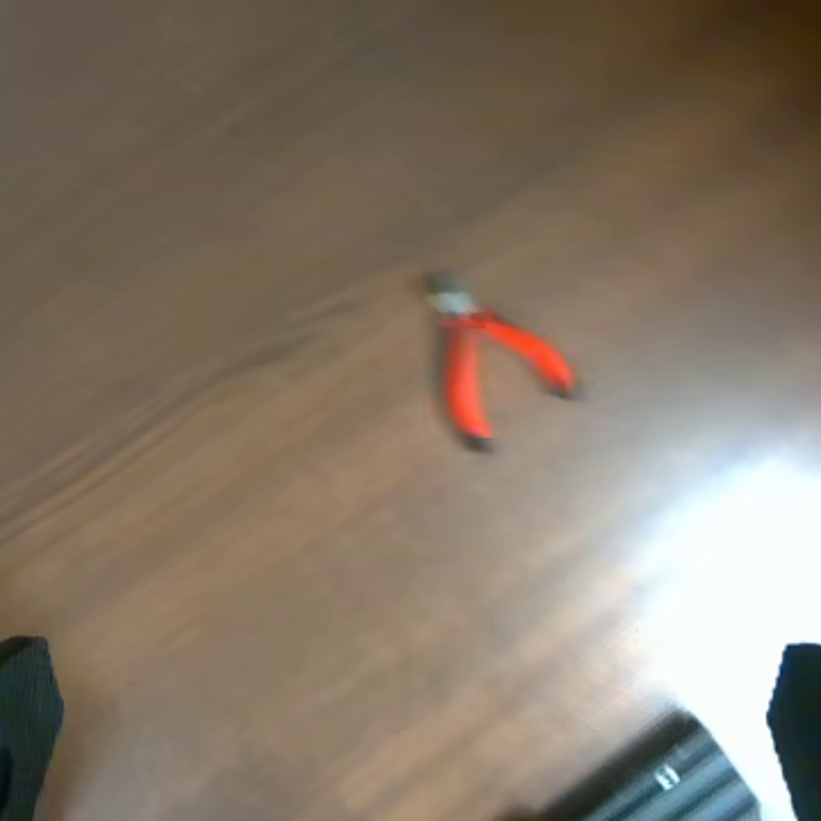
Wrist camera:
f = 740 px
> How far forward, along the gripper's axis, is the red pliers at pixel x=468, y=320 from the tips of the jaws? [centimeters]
~35.8 centimetres
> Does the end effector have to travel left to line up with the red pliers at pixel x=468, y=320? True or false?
false
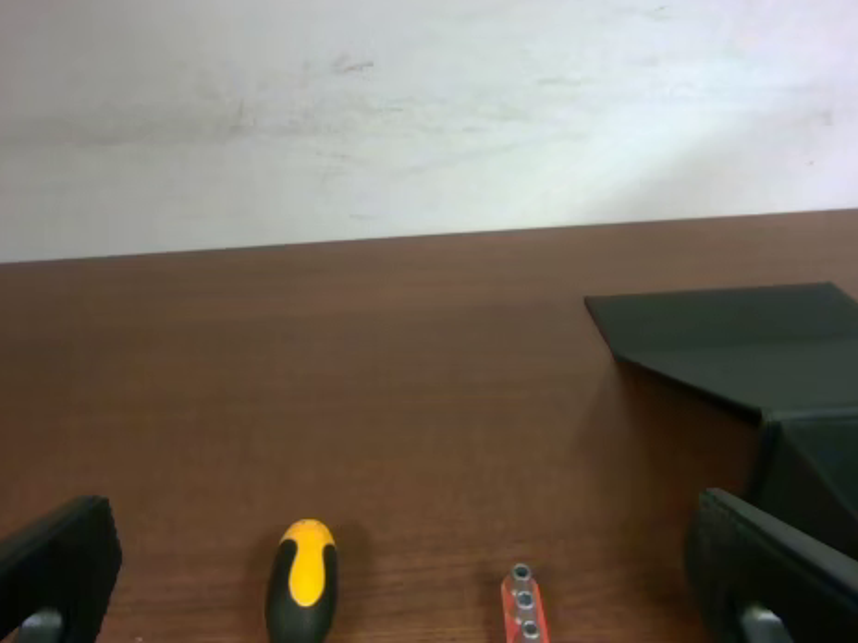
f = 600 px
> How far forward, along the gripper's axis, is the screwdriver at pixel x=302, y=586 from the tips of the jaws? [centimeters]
~9.9 centimetres
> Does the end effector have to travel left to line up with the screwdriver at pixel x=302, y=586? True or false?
true
